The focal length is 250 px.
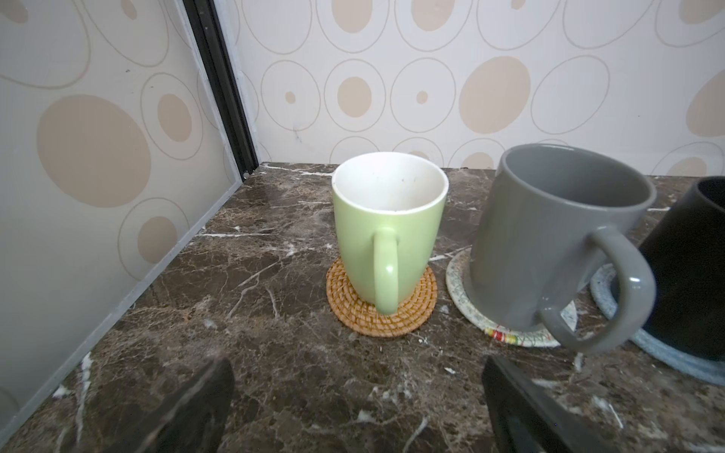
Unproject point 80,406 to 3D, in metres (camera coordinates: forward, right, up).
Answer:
(0.177, -0.194, -0.117)

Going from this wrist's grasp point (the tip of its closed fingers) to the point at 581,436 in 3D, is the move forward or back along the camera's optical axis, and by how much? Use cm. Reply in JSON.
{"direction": "back", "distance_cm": 3.4}

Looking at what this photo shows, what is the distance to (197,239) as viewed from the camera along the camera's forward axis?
30.8cm

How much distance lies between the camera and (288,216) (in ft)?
1.114

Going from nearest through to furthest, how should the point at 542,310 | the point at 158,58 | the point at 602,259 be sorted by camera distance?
the point at 602,259, the point at 542,310, the point at 158,58

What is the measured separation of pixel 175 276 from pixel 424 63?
0.426m

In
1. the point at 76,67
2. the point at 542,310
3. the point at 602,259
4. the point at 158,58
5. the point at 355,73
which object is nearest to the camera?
the point at 602,259

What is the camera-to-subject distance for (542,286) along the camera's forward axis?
170 millimetres

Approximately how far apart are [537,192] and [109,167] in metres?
0.395

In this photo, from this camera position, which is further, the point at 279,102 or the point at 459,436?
the point at 279,102

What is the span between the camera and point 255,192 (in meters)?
0.386

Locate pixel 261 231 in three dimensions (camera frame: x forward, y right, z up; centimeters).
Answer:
(31.7, -12.2, -0.5)

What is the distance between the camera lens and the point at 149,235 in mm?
324

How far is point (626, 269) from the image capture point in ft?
0.402

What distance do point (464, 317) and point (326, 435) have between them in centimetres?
13.7

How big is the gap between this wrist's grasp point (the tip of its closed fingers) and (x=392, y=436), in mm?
100

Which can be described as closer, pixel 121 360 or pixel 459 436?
pixel 459 436

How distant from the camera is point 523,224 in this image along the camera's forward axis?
15.7cm

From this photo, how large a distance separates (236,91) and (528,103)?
479 mm

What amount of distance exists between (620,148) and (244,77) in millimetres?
640

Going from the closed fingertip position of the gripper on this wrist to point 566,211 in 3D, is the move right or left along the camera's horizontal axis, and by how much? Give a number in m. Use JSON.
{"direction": "right", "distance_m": 0.113}

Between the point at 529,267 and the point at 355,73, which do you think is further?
the point at 355,73

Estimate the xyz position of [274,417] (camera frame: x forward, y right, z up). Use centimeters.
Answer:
(16.9, -5.6, -11.8)

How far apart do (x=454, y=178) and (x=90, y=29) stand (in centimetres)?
46.0

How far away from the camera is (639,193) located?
15.0cm

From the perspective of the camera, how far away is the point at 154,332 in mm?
218

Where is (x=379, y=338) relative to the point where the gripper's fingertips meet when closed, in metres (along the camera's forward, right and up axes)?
(0.115, 0.017, -0.034)
